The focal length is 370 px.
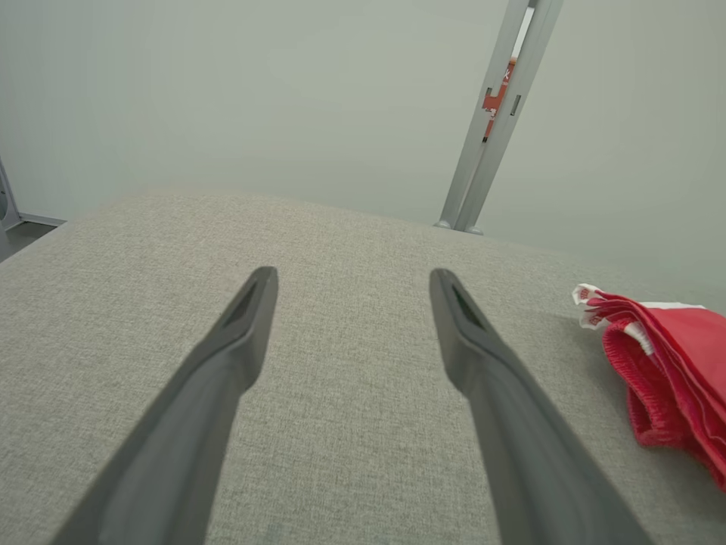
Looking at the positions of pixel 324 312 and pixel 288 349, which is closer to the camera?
pixel 288 349

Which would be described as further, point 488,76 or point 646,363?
point 488,76

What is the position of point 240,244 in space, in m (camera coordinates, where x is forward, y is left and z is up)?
(0.338, 0.115, 0.026)

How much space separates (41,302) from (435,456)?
0.937 feet

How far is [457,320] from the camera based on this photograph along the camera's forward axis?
0.088 m

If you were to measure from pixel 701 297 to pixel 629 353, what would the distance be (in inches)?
10.96

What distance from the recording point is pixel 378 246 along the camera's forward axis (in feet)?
1.240

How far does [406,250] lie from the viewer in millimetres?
383

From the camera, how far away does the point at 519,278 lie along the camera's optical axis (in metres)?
0.371

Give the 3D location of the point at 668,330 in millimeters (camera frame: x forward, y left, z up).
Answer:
(251, -203, -38)

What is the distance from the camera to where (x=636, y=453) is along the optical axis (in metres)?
0.229

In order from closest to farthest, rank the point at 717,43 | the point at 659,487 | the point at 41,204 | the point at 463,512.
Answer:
1. the point at 463,512
2. the point at 659,487
3. the point at 717,43
4. the point at 41,204

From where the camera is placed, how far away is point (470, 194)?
2.442 feet

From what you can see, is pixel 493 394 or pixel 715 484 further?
pixel 715 484

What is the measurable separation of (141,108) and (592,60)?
31.91 inches

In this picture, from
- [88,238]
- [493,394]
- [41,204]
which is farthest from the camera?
[41,204]

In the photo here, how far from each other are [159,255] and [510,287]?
0.319 m

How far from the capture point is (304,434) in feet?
0.663

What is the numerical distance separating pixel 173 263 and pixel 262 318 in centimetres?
25.4

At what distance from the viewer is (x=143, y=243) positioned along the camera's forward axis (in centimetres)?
32.2

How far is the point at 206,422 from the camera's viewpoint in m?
0.065

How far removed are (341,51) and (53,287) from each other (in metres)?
0.558

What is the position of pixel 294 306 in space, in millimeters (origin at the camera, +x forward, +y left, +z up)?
(278, 52, -26)
